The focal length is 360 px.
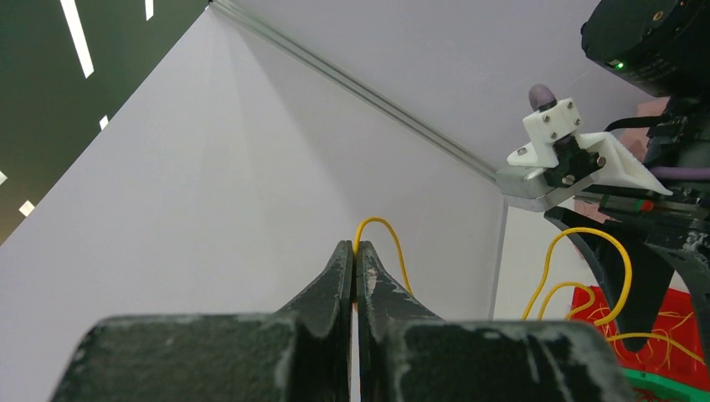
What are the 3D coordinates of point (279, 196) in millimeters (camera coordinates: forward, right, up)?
(795, -179, 13)

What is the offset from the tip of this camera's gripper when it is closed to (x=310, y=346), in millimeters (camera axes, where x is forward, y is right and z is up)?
(-110, -4, 3)

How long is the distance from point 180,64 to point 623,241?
88.4 centimetres

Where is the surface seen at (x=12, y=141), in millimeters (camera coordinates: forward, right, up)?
(2647, -2565, 451)

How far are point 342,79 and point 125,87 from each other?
3.262 m

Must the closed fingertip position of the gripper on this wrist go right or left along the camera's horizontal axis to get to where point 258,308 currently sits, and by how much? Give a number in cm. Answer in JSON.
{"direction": "left", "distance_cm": 19.6}

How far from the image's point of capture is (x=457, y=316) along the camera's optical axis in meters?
0.868

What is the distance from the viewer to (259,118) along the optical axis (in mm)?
844

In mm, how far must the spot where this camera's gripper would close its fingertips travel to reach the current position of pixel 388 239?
722

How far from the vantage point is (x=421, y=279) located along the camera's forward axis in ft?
2.829

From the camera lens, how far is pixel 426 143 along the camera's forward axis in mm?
1024

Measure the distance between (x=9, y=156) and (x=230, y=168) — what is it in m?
3.040

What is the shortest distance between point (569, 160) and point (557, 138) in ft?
0.048

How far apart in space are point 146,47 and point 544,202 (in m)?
4.003

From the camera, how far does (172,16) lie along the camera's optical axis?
11.332 feet

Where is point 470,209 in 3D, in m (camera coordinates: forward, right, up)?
(1.007, 0.306, -0.021)

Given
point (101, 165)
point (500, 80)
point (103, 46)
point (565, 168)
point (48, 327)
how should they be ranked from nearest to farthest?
point (565, 168), point (48, 327), point (101, 165), point (500, 80), point (103, 46)

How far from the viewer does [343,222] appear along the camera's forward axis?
32.82 inches

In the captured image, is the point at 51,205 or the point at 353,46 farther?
the point at 353,46

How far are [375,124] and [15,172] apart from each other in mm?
3272

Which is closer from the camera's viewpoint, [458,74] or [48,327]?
[48,327]

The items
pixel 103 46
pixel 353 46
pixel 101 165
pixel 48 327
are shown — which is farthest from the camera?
pixel 103 46

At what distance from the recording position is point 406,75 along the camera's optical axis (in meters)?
0.896

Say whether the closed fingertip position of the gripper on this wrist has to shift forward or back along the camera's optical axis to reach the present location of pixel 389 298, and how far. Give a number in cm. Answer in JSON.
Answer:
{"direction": "back", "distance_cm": 6.3}

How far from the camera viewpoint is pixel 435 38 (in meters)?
0.789

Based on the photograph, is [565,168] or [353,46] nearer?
[565,168]

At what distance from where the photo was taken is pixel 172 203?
2.300 ft
